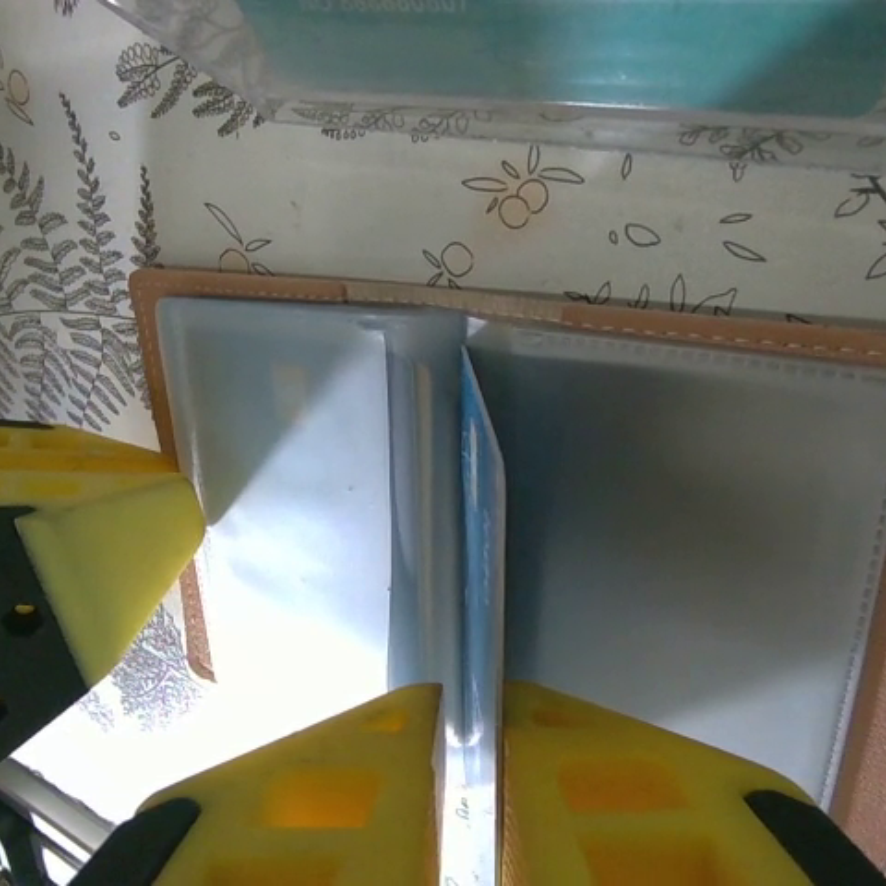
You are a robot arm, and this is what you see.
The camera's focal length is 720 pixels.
> What's the approach-axis offset to the teal credit card at 792,56 from the fingertips? I need it in inches. Reply in plain English.
I'd say 0.7 inches.
> What's the approach-axis offset to the wallet from the fingertips? I need it in inches. Reply in plain English.
I'd say 0.8 inches.
> Is the wallet on the gripper's right or left side? Reply in plain English.
Right, I think.
> what's the in-plane offset to the teal credit card at 792,56 from the tool tip's line
I need it in inches. Reply in plain English.
You'd go 1.4 inches right and 3.0 inches up.
